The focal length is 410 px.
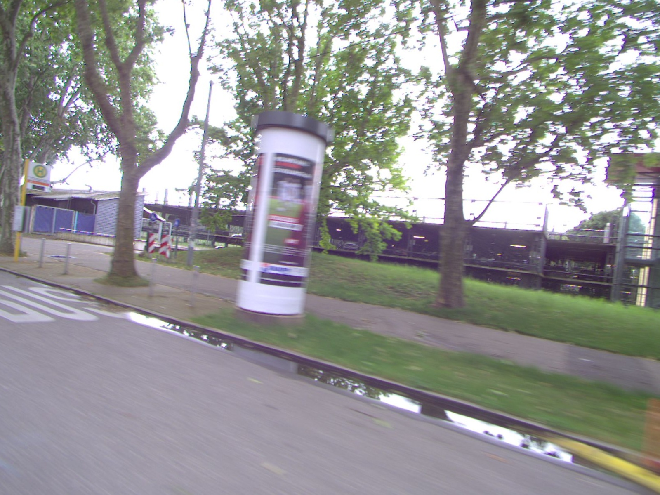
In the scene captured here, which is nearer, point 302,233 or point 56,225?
point 302,233

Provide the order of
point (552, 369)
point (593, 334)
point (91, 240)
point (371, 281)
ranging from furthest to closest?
point (91, 240) → point (371, 281) → point (593, 334) → point (552, 369)

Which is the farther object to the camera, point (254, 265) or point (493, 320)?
point (493, 320)

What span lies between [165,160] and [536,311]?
12899 mm

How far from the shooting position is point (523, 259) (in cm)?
3060

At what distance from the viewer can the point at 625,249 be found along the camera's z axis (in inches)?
989

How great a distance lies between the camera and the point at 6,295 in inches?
329

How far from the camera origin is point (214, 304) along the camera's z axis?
404 inches

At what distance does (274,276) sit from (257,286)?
39 centimetres

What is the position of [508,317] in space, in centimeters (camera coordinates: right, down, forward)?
(551, 208, 1242)

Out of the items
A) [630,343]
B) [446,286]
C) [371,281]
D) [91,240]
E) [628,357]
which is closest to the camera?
[628,357]

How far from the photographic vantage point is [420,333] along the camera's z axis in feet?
31.5

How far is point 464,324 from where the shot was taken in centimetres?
1154

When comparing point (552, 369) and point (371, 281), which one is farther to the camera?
point (371, 281)

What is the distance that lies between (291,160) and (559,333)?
877 cm

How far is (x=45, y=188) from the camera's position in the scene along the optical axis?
1476 centimetres

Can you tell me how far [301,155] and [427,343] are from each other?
14.8 feet

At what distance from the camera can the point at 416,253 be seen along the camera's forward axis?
35.2 m

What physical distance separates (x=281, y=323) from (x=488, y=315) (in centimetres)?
750

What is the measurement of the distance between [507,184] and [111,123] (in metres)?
12.0

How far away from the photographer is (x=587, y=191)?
636 inches

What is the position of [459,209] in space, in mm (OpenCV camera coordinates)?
(4296, -1217, 13487)

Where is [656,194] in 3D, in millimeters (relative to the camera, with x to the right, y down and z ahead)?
(20897, -3274, 25808)
